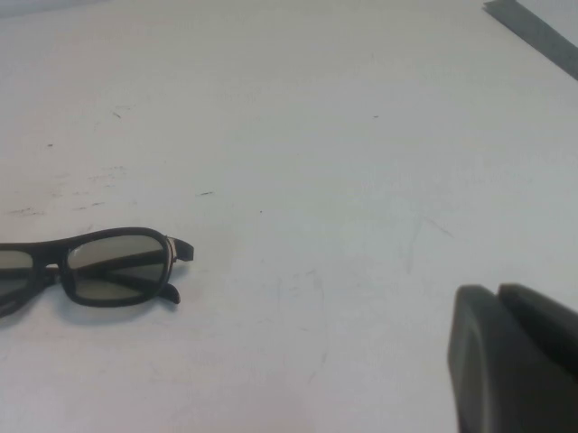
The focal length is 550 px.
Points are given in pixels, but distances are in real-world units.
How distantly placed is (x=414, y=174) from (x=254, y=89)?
21.1 centimetres

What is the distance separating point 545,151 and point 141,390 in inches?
12.51

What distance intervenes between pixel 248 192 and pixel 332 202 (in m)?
0.067

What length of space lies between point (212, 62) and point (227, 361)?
0.395 m

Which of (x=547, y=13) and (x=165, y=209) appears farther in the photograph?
(x=547, y=13)

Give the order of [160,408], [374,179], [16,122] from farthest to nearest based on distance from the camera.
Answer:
[16,122], [374,179], [160,408]

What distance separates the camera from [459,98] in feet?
1.549

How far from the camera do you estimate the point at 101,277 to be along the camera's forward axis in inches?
13.99

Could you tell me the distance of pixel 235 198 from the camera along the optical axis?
1.352 ft

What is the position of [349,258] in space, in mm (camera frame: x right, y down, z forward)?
(39, 19, 347)

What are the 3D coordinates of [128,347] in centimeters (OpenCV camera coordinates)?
(-9.2, 7.0, 32.0)

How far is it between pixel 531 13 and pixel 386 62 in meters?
0.173

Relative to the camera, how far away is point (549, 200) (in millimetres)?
359

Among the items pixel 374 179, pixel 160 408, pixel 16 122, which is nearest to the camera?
pixel 160 408

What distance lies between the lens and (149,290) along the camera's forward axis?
1.107 ft

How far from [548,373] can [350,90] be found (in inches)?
17.89

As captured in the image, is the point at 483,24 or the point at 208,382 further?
the point at 483,24

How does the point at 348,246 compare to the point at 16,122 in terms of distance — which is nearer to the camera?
the point at 348,246

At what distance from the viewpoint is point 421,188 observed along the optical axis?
39.0 cm

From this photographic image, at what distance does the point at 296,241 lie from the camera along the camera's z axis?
1.205 ft

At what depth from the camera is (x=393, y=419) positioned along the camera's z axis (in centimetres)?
26.3

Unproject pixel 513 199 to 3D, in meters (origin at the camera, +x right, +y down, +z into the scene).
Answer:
(0.150, -0.019, 0.365)

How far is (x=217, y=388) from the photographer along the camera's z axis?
0.953 ft
